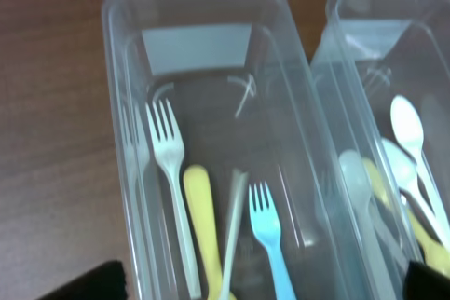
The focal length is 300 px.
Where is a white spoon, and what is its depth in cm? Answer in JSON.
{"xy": [357, 182], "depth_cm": 29.1}
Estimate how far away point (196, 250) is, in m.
0.258
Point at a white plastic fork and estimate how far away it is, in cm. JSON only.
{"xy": [167, 140], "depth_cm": 27.3}
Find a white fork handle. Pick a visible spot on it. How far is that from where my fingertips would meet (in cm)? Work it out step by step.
Where the fingertips would meet: at (262, 275), depth ≈ 9.5 cm
White fork handle: at (184, 232), depth ≈ 25.9 cm
Forward = object depth - fingertip depth = 25.9 - 9.5 = 16.4 cm
Right of the fingertips ≈ -6.9 cm
Down from the fingertips ≈ 2.1 cm
Distance = √(forward² + right² + down²) = √(16.4² + (-6.9)² + 2.1²) = 17.9 cm
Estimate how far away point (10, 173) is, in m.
0.248
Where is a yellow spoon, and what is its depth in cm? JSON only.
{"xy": [440, 260], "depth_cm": 28.7}
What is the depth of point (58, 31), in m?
0.291
